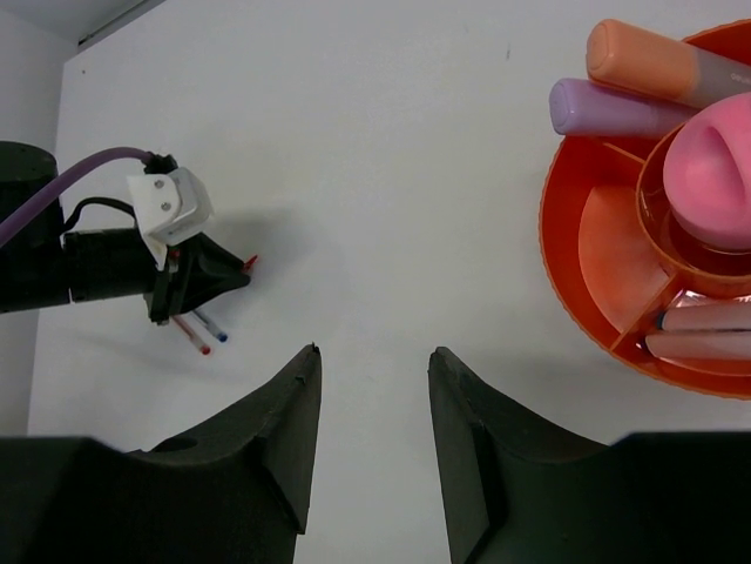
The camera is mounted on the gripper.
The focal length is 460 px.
The orange-grey marker located at x=669, y=65 stays where it is. Does the pink-capped bottle need to move up or down in the image to get there?
Up.
If the robot picked up the orange bowl located at x=563, y=270 and carried it to the pink-capped bottle, would that object end up farther from the camera or closer to it than where it started?
Closer.
Looking at this image, would you say the lilac marker located at x=610, y=112 sits to the right of the gripper? True or false?
True.
which way to slide the pink-capped bottle so it lines up with the gripper, left or right in the photo?
Left.
With the gripper held still, toward which side of the image should the orange bowl located at x=563, y=270 be moved to come in line with it?
Left.
Which horizontal direction should the orange-grey marker located at x=669, y=65 be moved so that it is in the centre of the image, not off to one side?
Left.
